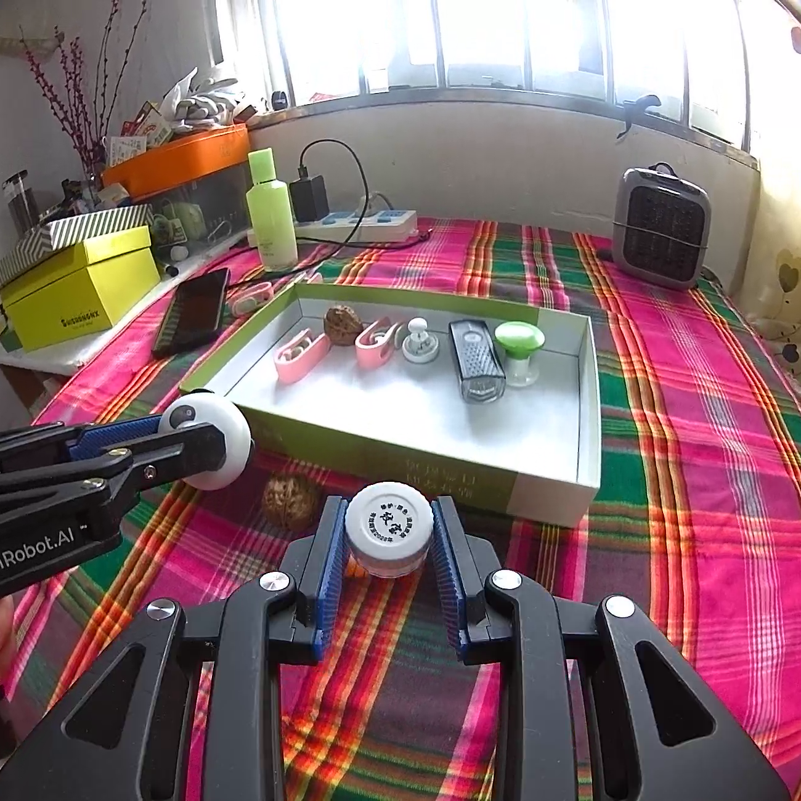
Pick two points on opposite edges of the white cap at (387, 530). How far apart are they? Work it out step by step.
Actual size ≈ 3.0 cm
Edges: (382, 577), (394, 482)
Size in the image = sqrt((394 - 382)^2 + (577 - 482)^2) = 96 px
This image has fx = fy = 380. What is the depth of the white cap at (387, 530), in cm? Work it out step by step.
Distance = focal length * actual size / size in the image = 380 * 3.0 / 96 = 11.9 cm
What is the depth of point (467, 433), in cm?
21.4
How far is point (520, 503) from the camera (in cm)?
16.2
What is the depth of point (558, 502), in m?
0.152
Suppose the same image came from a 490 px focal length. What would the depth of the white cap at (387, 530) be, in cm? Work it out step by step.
Distance = focal length * actual size / size in the image = 490 * 3.0 / 96 = 15.3 cm
